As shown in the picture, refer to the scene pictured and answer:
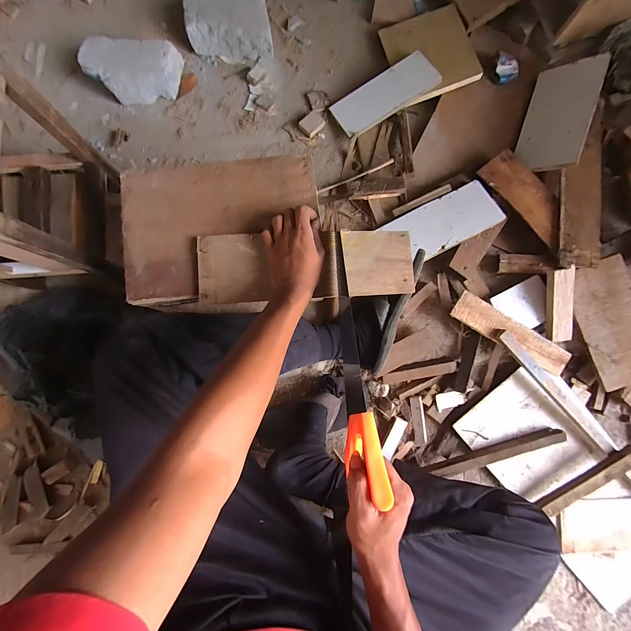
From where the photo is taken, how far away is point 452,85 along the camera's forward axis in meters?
0.731

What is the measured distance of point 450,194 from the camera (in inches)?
27.03

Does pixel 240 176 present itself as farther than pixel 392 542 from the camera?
Yes

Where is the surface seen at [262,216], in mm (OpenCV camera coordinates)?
(-87, -163, 482)

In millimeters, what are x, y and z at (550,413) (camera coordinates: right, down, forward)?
(543, 226, 675)

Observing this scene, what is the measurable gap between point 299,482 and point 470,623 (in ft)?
0.988

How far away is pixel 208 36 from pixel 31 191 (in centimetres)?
55.9

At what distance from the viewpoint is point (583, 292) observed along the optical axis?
2.121 feet

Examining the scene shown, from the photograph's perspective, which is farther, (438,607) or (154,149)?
(154,149)

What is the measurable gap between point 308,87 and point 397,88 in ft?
0.739

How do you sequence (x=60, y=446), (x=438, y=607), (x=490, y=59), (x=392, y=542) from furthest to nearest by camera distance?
(x=490, y=59) → (x=60, y=446) → (x=438, y=607) → (x=392, y=542)

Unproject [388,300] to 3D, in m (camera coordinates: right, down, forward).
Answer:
(0.149, -0.031, 0.594)

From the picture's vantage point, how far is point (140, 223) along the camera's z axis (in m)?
0.476

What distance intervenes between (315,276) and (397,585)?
374 mm

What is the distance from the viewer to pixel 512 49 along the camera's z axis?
30.85 inches

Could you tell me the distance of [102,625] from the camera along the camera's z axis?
14.3 centimetres

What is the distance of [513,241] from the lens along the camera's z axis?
70.2 centimetres

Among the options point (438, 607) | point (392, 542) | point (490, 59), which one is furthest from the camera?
point (490, 59)

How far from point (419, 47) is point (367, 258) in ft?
2.229

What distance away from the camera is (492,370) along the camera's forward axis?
69.8cm

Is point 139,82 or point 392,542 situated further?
point 139,82

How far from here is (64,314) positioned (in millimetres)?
593

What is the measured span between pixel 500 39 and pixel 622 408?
991 millimetres
